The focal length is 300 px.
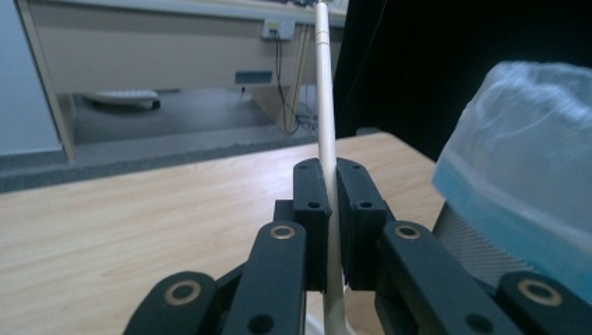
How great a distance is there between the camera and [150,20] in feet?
4.11

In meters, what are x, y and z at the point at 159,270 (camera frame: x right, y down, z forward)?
(-0.159, 0.119, 0.351)

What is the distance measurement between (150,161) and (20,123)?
1.653 ft

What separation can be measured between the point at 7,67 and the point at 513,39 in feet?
6.10

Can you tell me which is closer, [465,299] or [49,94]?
[465,299]

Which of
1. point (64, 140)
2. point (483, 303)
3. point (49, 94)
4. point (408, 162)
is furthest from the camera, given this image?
point (64, 140)

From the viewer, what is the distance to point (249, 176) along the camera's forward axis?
53.0 centimetres

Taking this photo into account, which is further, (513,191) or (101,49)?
(101,49)

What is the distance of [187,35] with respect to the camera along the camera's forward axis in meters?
1.35

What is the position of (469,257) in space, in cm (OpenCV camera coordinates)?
(15.6, 8.1, 27.1)

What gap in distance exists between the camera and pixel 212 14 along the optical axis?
1351mm

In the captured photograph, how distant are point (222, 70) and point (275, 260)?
1593 millimetres

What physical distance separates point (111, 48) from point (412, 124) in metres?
1.44

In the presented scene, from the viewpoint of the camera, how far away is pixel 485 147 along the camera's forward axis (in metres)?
0.21

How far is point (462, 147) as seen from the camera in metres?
0.23

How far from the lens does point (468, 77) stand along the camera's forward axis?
1276mm

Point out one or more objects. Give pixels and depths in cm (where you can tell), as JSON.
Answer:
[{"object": "wall socket", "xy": [277, 28], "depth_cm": 152.3}, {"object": "thin wooden stick", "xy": [324, 91]}]

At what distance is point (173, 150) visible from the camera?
160.0 cm
